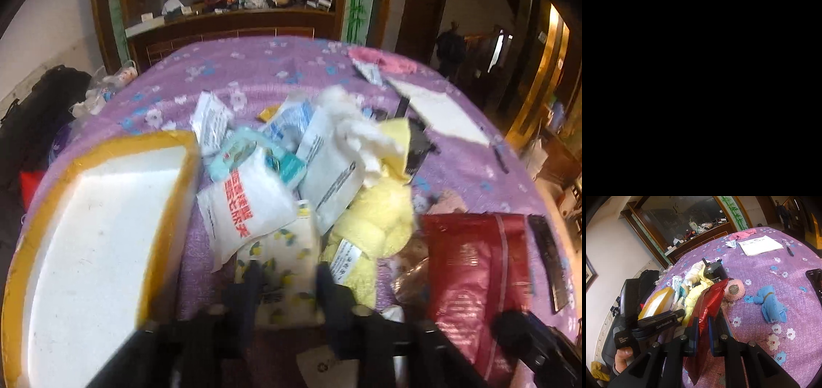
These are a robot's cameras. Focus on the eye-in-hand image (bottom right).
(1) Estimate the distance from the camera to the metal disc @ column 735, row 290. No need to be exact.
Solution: The depth at the metal disc @ column 735, row 290 is 19 cm.
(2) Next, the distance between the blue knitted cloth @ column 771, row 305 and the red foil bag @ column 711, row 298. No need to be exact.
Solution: The segment joining the blue knitted cloth @ column 771, row 305 and the red foil bag @ column 711, row 298 has a length of 10 cm.
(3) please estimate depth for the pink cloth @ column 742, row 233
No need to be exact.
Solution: From the viewpoint of this photo, the pink cloth @ column 742, row 233 is 45 cm away.
